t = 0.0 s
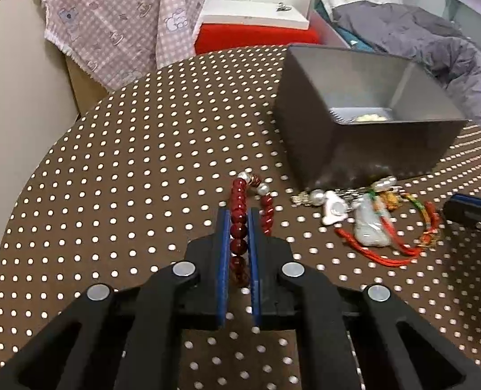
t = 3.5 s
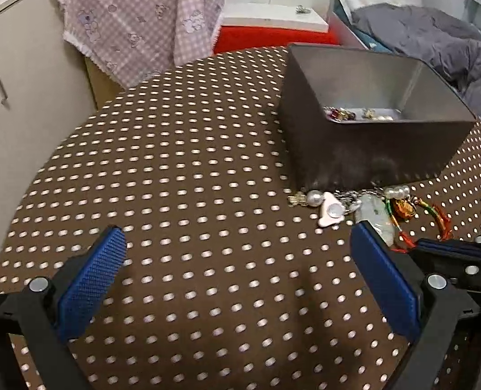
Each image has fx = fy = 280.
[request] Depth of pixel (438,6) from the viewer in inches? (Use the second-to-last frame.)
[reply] 50.1
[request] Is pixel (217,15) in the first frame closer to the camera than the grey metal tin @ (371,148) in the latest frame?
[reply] no
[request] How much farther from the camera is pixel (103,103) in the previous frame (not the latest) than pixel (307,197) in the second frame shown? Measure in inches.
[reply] 1.6
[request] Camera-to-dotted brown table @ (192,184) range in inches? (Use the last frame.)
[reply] 7.3
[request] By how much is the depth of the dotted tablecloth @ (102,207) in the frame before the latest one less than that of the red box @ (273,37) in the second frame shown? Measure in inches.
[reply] 39.7
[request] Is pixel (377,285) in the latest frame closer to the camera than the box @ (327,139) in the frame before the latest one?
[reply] yes
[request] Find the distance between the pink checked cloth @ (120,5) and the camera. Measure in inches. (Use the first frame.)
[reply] 25.9
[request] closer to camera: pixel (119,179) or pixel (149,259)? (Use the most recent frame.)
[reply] pixel (149,259)
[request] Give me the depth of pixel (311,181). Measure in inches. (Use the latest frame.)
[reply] 6.9
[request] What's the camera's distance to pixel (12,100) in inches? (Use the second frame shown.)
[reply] 20.4
